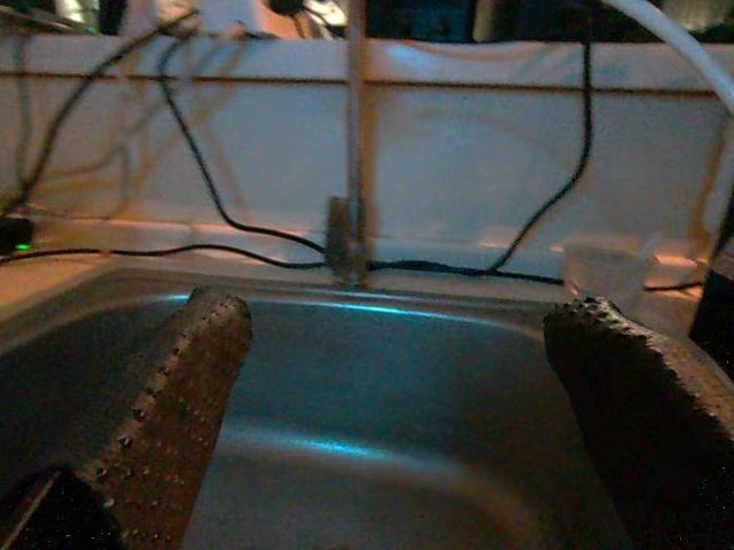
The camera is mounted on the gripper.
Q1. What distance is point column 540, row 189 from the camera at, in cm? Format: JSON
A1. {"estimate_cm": 45.3}

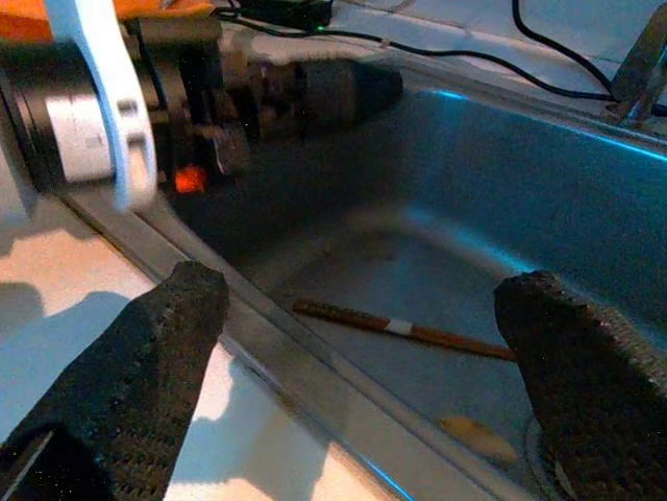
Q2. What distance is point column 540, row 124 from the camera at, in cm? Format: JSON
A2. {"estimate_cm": 38.9}

